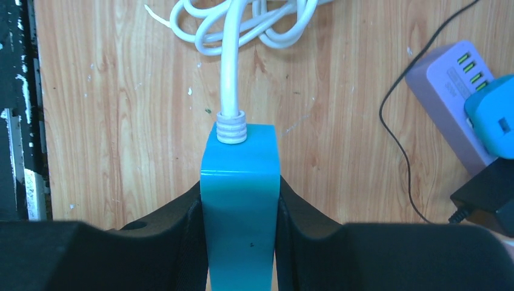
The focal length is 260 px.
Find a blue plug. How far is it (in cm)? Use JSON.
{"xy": [490, 104], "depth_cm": 21.9}
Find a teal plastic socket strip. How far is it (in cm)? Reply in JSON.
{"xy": [240, 177], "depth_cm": 9.9}
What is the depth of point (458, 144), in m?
0.256
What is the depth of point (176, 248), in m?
0.070
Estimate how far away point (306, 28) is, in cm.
24.8
